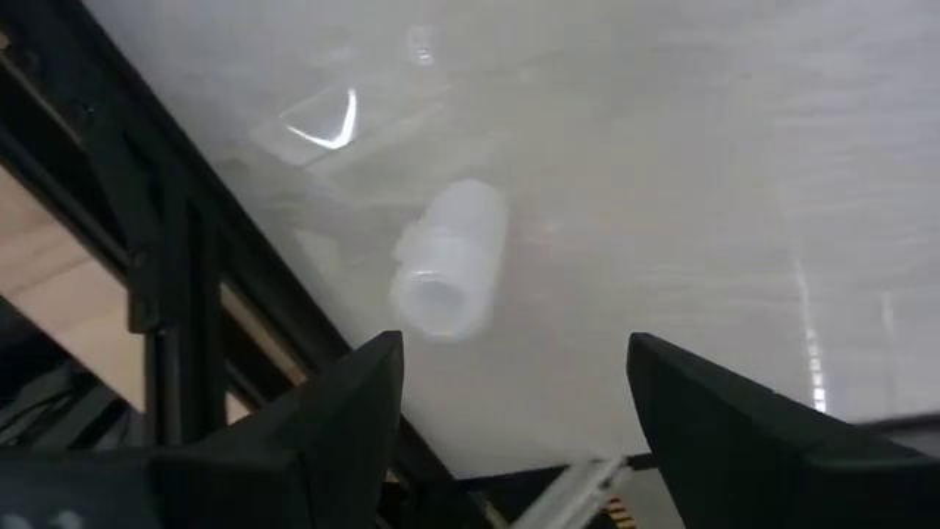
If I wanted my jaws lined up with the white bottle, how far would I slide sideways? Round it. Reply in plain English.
Should be 2 centimetres left.
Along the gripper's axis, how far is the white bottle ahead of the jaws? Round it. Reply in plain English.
6 centimetres along the approach axis.
